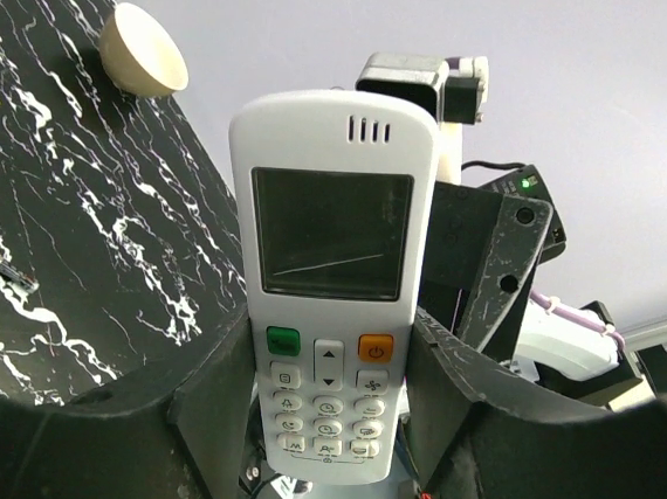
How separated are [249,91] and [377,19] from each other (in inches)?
8.88

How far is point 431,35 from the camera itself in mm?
660

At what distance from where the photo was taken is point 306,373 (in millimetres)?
138

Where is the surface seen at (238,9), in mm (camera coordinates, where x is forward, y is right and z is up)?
(697, -145, 366)

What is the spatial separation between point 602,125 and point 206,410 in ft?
2.410

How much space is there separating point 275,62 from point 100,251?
419 mm

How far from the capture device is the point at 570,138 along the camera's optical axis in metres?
0.674

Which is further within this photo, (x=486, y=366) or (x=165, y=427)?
(x=486, y=366)

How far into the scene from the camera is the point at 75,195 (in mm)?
451

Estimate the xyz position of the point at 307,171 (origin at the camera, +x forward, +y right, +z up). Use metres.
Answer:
(0.106, -0.006, 0.018)

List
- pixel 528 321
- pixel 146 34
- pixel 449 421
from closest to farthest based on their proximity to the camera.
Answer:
pixel 449 421, pixel 528 321, pixel 146 34

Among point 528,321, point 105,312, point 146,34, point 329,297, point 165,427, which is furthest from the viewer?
point 146,34

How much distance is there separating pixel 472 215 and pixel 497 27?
539mm

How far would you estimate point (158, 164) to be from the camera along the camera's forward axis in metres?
0.593

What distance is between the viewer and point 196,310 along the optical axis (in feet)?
1.782

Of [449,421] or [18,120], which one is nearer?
[449,421]

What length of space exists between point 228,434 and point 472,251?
0.151m

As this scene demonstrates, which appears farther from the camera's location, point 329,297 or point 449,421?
point 329,297

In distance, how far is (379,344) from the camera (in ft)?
0.423

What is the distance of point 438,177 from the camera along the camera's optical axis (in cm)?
24.6

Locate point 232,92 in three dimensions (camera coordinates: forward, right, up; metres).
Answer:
(0.741, -0.164, 0.254)

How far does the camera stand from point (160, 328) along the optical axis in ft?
1.575

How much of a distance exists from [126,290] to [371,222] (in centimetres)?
41.5
